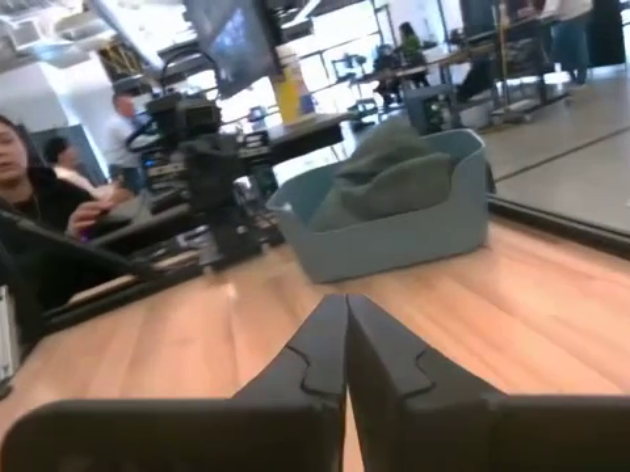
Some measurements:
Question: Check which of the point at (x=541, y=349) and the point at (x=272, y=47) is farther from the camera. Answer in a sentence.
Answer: Of the point at (x=541, y=349) and the point at (x=272, y=47), the more remote from the camera is the point at (x=272, y=47).

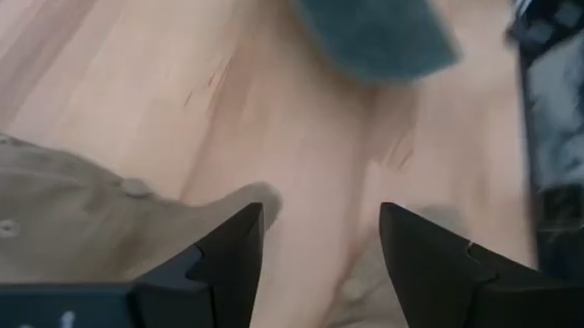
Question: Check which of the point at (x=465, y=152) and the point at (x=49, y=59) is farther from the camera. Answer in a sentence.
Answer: Of the point at (x=465, y=152) and the point at (x=49, y=59), the more remote from the camera is the point at (x=465, y=152).

